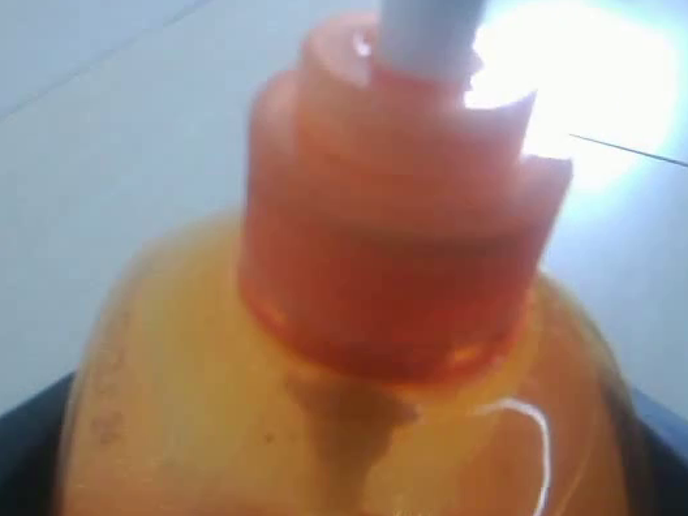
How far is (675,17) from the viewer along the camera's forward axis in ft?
2.518

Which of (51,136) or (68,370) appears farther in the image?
(51,136)

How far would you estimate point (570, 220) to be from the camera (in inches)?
17.87

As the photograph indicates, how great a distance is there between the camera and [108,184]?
0.438 m

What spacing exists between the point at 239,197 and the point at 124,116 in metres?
0.134

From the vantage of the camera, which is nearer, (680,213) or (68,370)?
(68,370)

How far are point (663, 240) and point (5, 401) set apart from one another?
41.4cm

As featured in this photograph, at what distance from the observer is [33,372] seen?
324 millimetres

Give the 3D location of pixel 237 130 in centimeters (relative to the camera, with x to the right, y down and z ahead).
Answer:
(-8.3, -9.9, 50.0)

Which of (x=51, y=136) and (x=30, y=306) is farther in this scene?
(x=51, y=136)

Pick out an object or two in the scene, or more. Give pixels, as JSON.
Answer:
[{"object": "bottle", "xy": [326, 476]}]

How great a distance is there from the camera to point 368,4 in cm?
70.7

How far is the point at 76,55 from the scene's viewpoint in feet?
1.740

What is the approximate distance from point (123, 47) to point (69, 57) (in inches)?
2.55

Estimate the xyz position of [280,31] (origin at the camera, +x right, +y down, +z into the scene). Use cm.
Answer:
(-6.3, -22.5, 63.7)

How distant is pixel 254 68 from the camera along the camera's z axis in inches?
22.71

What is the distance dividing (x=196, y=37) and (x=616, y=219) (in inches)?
16.14

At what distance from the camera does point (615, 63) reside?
657 mm
